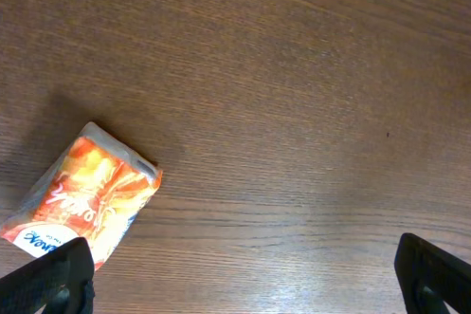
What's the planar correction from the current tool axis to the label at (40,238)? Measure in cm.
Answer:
To line the gripper up with the label at (40,238) in its own frame, it should move 11.0 centimetres to the left and 4.6 centimetres down.
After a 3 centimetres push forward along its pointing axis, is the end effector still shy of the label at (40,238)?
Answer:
Yes
